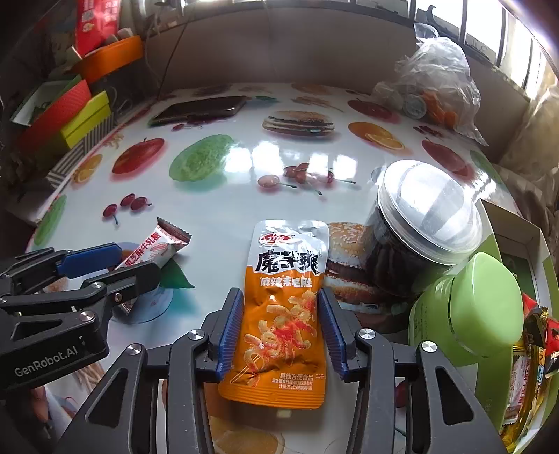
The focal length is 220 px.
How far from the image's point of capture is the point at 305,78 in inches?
15.27

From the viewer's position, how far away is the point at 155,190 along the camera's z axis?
0.617 feet

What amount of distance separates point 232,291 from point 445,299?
0.367 ft

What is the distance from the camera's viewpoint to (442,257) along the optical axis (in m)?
0.079

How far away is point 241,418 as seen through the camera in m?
0.086

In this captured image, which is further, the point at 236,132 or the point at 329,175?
the point at 236,132

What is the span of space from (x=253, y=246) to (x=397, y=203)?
92 mm

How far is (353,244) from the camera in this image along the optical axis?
0.484 ft

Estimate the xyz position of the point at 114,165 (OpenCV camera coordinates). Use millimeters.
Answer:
(-234, -103, 227)

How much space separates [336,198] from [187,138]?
0.680 ft

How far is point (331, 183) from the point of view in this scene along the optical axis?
0.605 feet

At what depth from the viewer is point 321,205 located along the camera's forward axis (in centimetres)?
16.9

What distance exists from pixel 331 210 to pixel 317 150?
0.087 metres

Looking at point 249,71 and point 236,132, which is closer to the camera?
point 236,132

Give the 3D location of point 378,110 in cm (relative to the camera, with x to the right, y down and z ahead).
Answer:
(17.7, -22.5, 30.1)

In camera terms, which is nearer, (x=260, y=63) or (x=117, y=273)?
(x=117, y=273)

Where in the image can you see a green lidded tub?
(468, 314)

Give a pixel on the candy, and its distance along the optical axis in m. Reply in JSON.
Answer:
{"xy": [157, 248], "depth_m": 0.130}

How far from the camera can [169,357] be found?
0.209 feet
